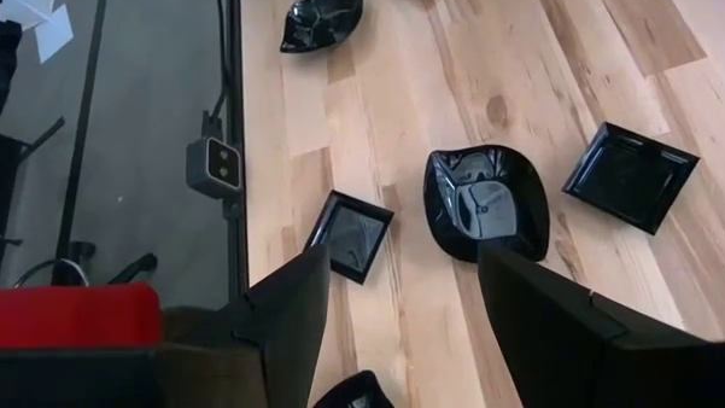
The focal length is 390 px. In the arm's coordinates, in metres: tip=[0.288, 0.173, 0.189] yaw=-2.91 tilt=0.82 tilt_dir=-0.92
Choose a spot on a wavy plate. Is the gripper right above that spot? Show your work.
Wavy plate: pixel (486, 203)
Where the gripper would land: (498, 310)
Offset right in the picture ≈ 0.002 m
Offset up in the picture ≈ 0.074 m
Picture right, in the arm's axes = (cos(yaw), sin(yaw)) = (cos(-2.91), sin(-2.91)) = (-0.973, -0.230)
Picture up, in the arm's axes = (-sin(yaw), cos(yaw)) = (0.230, -0.973)
Move = offset right × picture right + offset up × picture up = 0.002 × (-0.973, -0.230) + 0.074 × (0.230, -0.973) = (0.015, -0.072) m
Goal = tip + move = (0.288, 0.173) + (0.015, -0.072) = (0.303, 0.101) m
Distance to move = √(0.015² + (-0.072)²) = 0.074 m
Lined up (within 0.02 m)? 0.074 ≥ 0.02, so no
